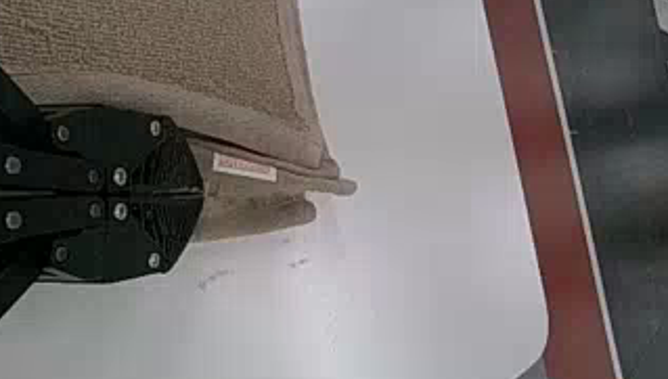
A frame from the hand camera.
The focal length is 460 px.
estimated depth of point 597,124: 316 centimeters
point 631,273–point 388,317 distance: 355 centimeters
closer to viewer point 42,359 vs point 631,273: point 42,359
